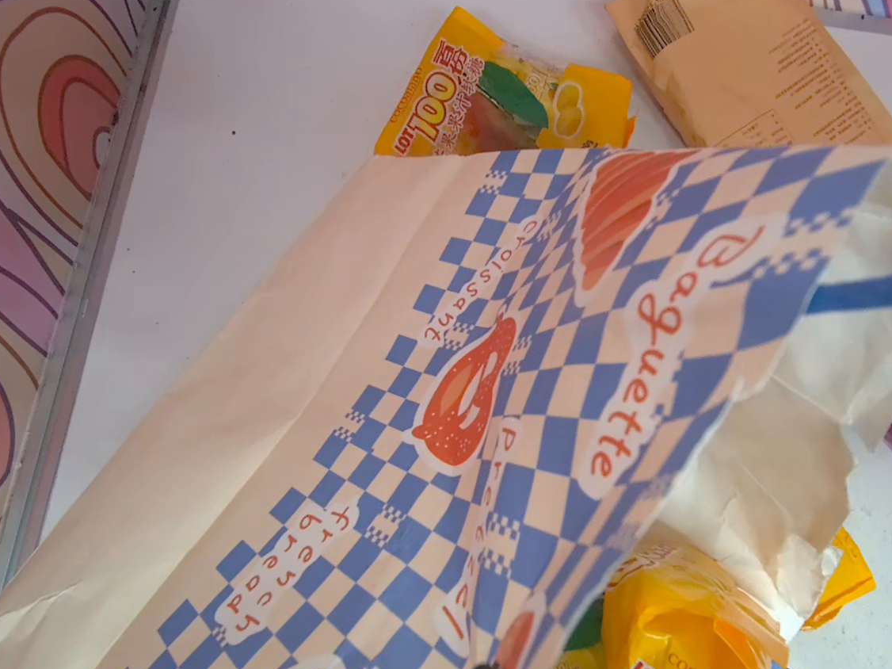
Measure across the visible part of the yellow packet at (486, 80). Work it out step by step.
Physical span ≈ 14.4 cm
Opposite edges: (409, 83), (618, 75)
Span in pixels = √((618 − 409)² + (83 − 75)²) = 209 px
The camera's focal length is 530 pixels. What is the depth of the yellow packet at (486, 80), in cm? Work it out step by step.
Depth = focal length × physical span / span in pixels = 530 × 14.4 / 209 = 36.5 cm
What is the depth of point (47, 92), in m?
0.397
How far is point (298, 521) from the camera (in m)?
0.201
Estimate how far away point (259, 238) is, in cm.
40.0
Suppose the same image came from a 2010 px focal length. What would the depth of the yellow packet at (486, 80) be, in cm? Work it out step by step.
Depth = focal length × physical span / span in pixels = 2010 × 14.4 / 209 = 138.5 cm
